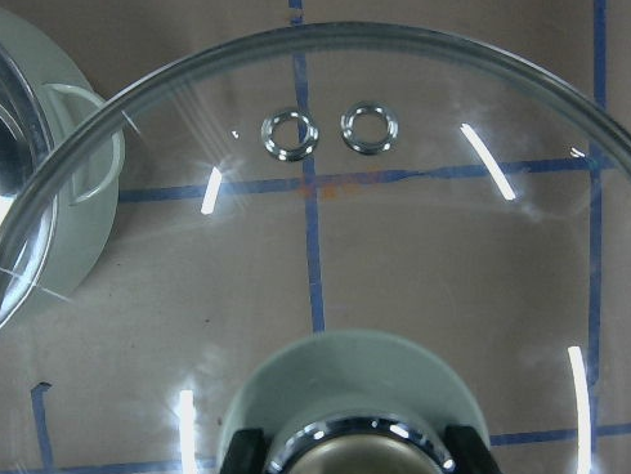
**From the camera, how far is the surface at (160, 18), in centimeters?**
45.9cm

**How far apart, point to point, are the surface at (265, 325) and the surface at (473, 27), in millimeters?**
289mm

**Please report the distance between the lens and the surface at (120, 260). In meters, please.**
0.488m

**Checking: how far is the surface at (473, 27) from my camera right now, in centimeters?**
46.7cm

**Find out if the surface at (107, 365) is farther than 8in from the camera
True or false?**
true

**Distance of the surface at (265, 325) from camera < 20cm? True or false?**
false

